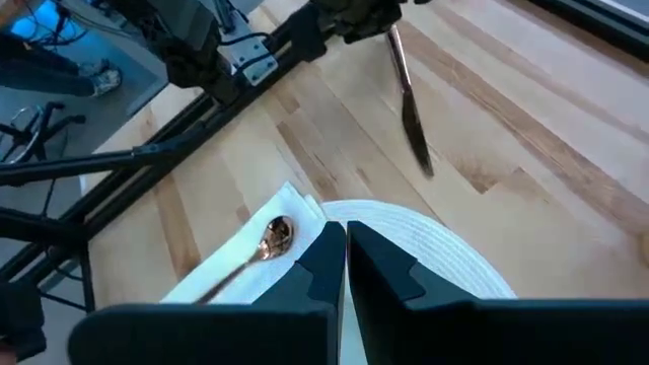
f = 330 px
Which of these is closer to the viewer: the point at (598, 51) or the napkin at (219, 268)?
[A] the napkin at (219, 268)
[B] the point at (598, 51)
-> [B]
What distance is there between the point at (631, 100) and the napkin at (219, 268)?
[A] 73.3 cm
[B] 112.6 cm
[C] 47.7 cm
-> [C]
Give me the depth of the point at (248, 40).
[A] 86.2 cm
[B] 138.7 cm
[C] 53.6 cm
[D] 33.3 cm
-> [C]
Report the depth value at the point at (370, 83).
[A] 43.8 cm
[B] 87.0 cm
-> [A]
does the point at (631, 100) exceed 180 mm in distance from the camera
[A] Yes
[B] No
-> [A]
